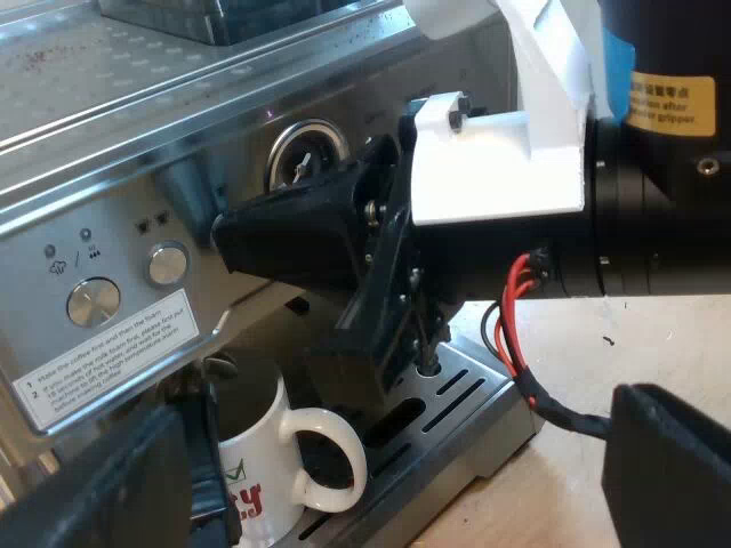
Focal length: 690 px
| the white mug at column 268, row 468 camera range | 37.7cm |
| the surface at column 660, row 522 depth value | 10.1cm |
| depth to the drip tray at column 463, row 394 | 49.2cm |
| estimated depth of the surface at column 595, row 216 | 19.4cm |
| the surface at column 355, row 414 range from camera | 48.6cm |
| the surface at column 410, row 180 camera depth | 21.2cm |
